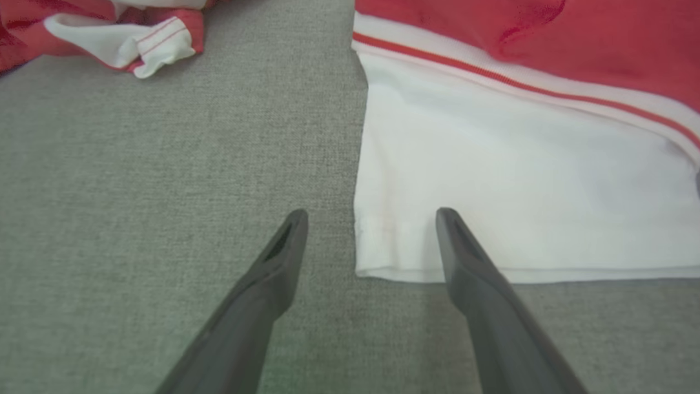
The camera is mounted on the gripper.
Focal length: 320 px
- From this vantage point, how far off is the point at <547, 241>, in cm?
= 11.1
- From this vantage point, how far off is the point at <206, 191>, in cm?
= 12.9
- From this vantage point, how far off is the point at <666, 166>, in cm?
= 11.5
